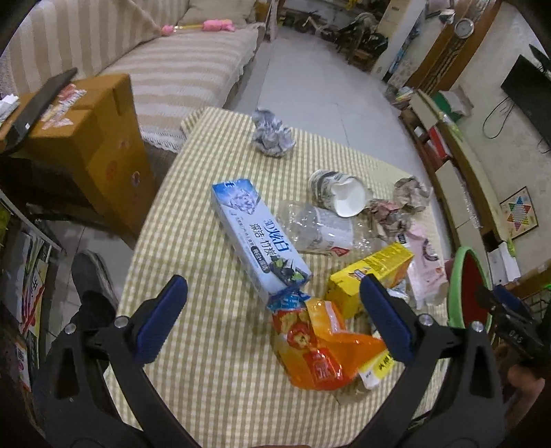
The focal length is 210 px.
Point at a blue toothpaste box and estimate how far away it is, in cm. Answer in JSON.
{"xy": [258, 238], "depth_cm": 20.3}
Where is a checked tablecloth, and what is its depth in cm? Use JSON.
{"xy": [207, 379], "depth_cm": 16.6}
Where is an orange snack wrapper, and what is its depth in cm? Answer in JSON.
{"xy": [320, 348], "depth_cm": 15.8}
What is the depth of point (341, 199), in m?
0.24
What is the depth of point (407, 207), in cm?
35.9
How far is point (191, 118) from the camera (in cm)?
38.1
